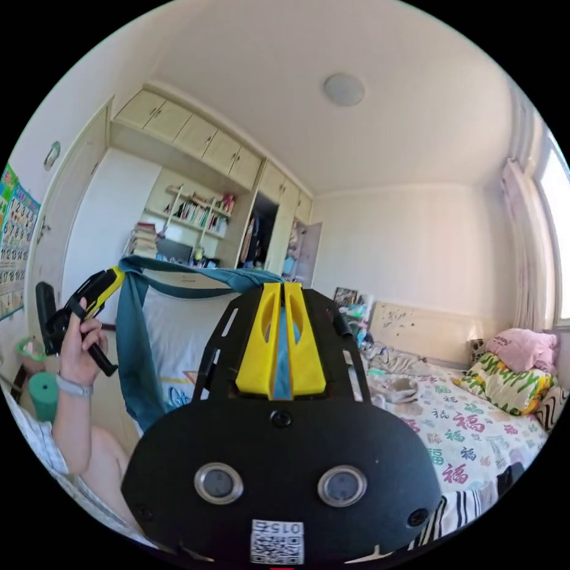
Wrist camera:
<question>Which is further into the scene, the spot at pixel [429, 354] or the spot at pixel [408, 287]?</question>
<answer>spot at pixel [408, 287]</answer>
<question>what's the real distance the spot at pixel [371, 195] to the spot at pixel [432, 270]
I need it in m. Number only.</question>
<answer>1.66</answer>
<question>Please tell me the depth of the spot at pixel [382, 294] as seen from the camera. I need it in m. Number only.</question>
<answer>2.30</answer>
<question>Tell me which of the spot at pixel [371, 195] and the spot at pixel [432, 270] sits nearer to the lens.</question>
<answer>spot at pixel [432, 270]</answer>
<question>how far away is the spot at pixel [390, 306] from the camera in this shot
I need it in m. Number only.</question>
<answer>2.17</answer>
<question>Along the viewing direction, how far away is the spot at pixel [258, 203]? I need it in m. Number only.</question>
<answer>2.65</answer>
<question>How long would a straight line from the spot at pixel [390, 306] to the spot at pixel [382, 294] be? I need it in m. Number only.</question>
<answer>0.23</answer>
